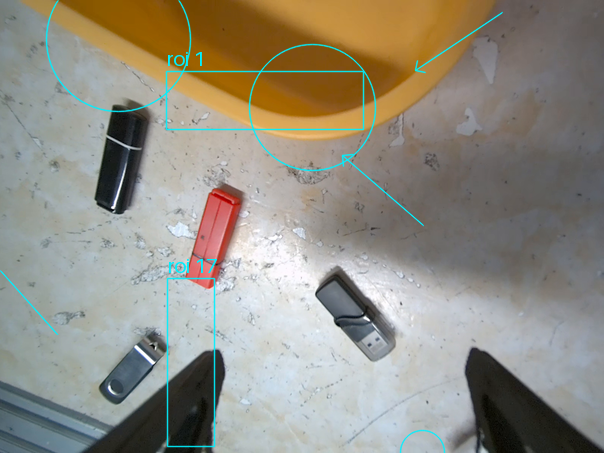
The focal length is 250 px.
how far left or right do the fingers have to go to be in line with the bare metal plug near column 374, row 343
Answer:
Around 2.4 centimeters to the right.
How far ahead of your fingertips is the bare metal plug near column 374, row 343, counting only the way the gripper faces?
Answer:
4.1 centimeters or so.
